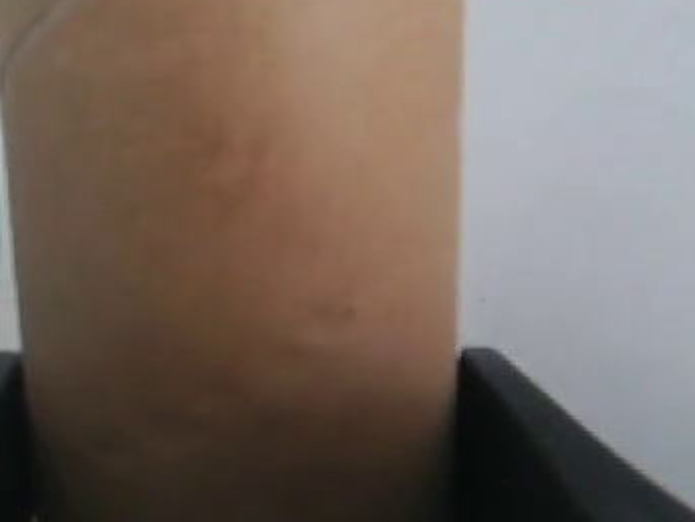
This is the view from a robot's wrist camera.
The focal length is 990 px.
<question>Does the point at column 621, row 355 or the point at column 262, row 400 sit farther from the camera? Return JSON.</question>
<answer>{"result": "point at column 621, row 355"}</answer>
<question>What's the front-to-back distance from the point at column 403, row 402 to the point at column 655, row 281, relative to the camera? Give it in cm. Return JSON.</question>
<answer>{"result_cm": 9.0}</answer>
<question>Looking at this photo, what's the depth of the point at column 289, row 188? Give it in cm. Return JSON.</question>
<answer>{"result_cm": 8.5}</answer>
